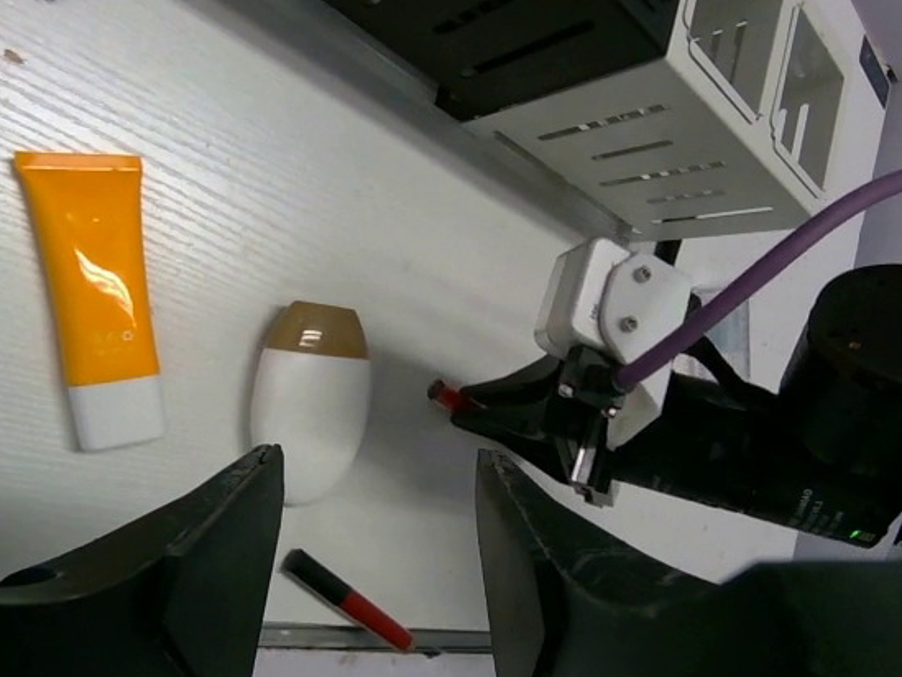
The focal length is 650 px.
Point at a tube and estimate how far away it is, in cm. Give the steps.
Position in the image: (86, 198)
Edges: (77, 154), (104, 447)
Size in pixels = sqrt((104 - 77)^2 + (447 - 154)^2) = 294 px
True size ≈ 11.5 cm
Distance = focal length * true size / size in pixels = 650 * 11.5 / 294 = 25.4 cm
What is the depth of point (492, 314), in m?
0.406
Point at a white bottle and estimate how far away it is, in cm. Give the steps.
Position in the image: (311, 391)
Edges: (296, 504), (324, 306)
Size in pixels = sqrt((324 - 296)^2 + (504 - 306)^2) = 200 px
True size ≈ 9.9 cm
Distance = focal length * true size / size in pixels = 650 * 9.9 / 200 = 32.2 cm
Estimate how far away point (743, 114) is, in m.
0.313
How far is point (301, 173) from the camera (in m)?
0.316
